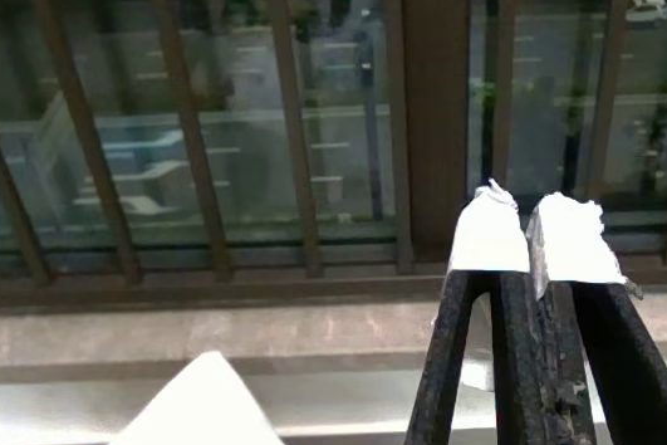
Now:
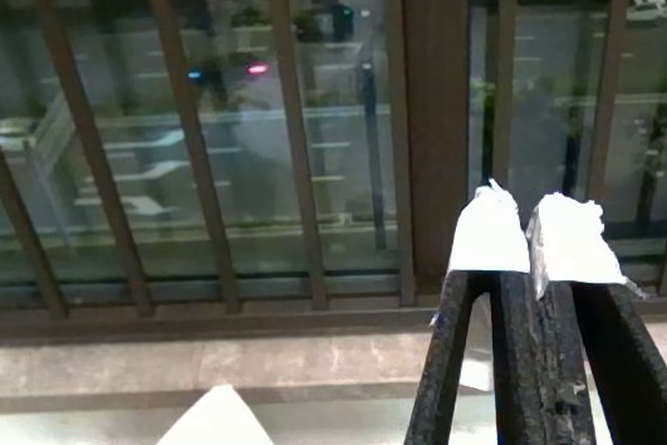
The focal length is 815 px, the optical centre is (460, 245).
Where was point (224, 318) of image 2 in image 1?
[214, 286]
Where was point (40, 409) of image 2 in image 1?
[23, 379]
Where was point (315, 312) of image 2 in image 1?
[309, 280]
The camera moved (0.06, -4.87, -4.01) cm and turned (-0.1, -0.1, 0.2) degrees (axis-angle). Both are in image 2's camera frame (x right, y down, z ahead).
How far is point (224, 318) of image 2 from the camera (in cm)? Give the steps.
Match in image 1: (214, 286)
Lens distortion: small
Without the rotation = (214, 286) rotated by (0.1, 0.1, -0.2) degrees = (216, 285)
Shift in y = 285 - 318 = -33 px
Pixels from centre = 285 - 245 = 40 px
Depth = (focal length * move down - pixels from centre * move ahead) / shift = (815 * (-4.87) - 40 * (-4.01)) / (-33) = (-3969.05 - (-160.4)) / (-33) = -3808.65 / (-33) = 115.4 cm
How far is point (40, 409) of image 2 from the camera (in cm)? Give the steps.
Match in image 1: (23, 379)
Lens distortion: small
Without the rotation = (23, 379) rotated by (0.1, 0.1, -0.2) degrees = (25, 379)
Shift in y = 379 - 409 = -30 px
Pixels from centre = 379 - 245 = 134 px
Depth = (focal length * move down - pixels from centre * move ahead) / shift = (815 * (-4.87) - 134 * (-4.01)) / (-30) = (-3969.05 - (-537.34)) / (-30) = -3431.71 / (-30) = 114.4 cm
